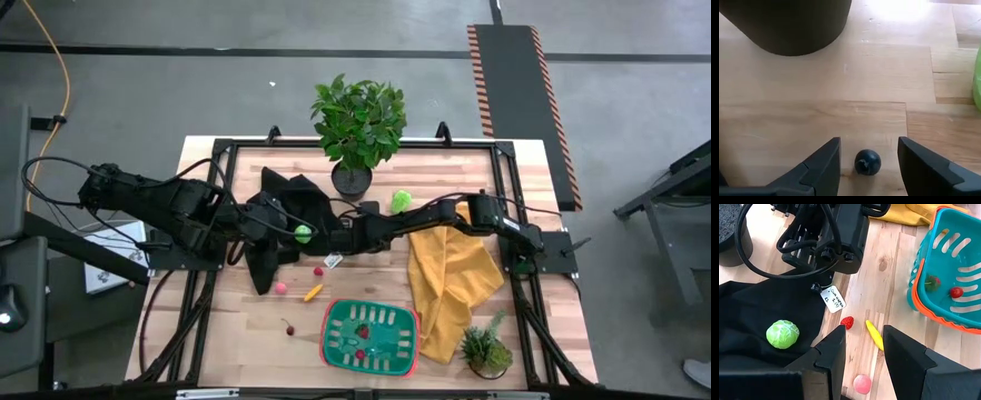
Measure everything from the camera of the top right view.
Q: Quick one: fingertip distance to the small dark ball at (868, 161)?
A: 0.4 in
